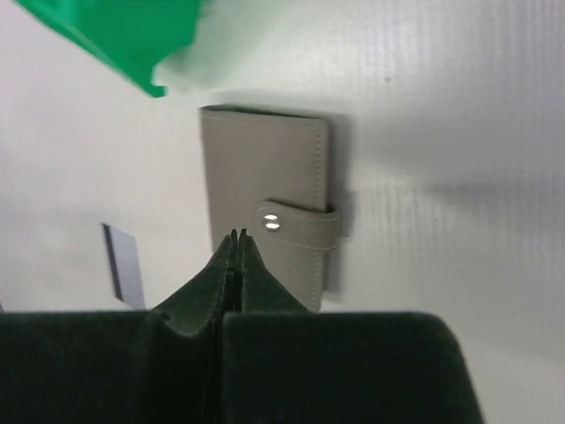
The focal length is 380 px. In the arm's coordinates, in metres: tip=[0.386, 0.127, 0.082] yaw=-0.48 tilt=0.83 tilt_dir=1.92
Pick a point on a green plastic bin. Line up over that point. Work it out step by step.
Green plastic bin: pixel (128, 8)
Where the gripper would land: (305, 205)
Offset right in the picture: about -0.069 m
Offset up in the picture: about 0.088 m
Picture right, in the arm's axes = (cos(yaw), sin(yaw)) = (cos(-0.48), sin(-0.48)) = (0.887, -0.462)
Picture up, in the arm's axes = (-sin(yaw), cos(yaw)) = (0.462, 0.887)
Move = offset right * picture right + offset up * picture up = -0.069 * (0.887, -0.462) + 0.088 * (0.462, 0.887) = (-0.021, 0.110) m
Goal = tip + move = (0.386, 0.127) + (-0.021, 0.110) = (0.365, 0.237) m
Length of the move = sqrt((-0.021)^2 + 0.110^2) = 0.112 m
Lined up already (within 0.02 m)? 0.112 >= 0.02, so no
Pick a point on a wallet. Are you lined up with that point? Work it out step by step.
Wallet: pixel (266, 159)
Where the gripper would land: (305, 205)
Offset right in the picture: about -0.021 m
Offset up in the picture: about 0.019 m
Picture right, in the arm's axes = (cos(yaw), sin(yaw)) = (cos(-0.48), sin(-0.48)) = (0.887, -0.462)
Picture up, in the arm's axes = (-sin(yaw), cos(yaw)) = (0.462, 0.887)
Move = offset right * picture right + offset up * picture up = -0.021 * (0.887, -0.462) + 0.019 * (0.462, 0.887) = (-0.010, 0.027) m
Goal = tip + move = (0.386, 0.127) + (-0.010, 0.027) = (0.376, 0.154) m
Length of the move = sqrt((-0.010)^2 + 0.027^2) = 0.029 m
Lined up (within 0.02 m)? 0.029 >= 0.02, so no
